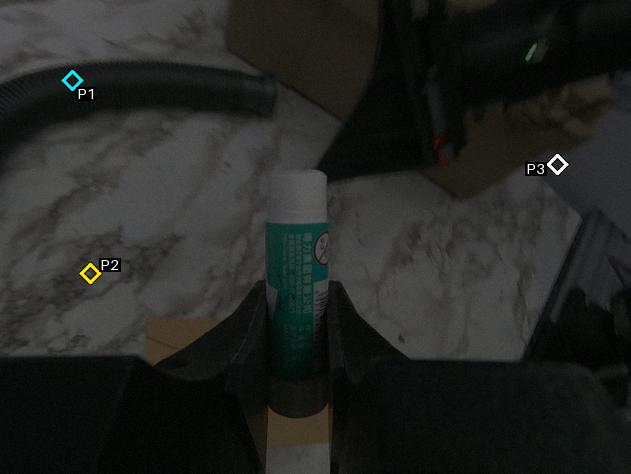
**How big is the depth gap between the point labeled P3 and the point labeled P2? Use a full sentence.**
Behind the point labeled P2, at a greater camera distance, sits the point labeled P3, by 0.350 m.

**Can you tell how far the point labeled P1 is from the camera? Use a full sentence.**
Measured from the camera, the point labeled P1 is 0.365 m away.

